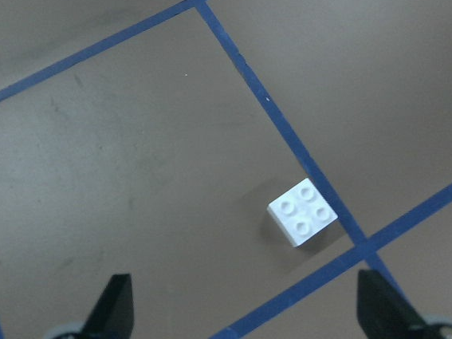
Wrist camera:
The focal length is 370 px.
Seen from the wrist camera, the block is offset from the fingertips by 45 millimeters right.
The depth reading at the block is 238 millimeters.
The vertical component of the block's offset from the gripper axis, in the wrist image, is 7 millimeters up.
